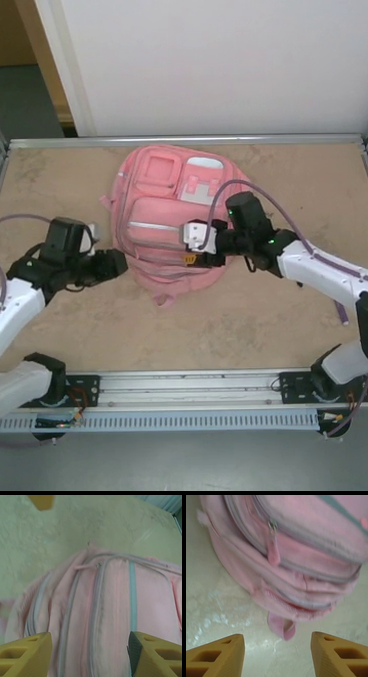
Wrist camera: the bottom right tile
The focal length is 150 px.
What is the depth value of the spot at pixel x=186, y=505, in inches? 6.7 in.
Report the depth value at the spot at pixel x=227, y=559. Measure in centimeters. 18.2 cm.
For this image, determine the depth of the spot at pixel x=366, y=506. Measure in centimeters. 23.3 cm.
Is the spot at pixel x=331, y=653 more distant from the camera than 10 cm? No.
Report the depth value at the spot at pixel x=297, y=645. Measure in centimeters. 27.1 cm.
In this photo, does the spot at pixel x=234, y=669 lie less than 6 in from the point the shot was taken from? Yes.
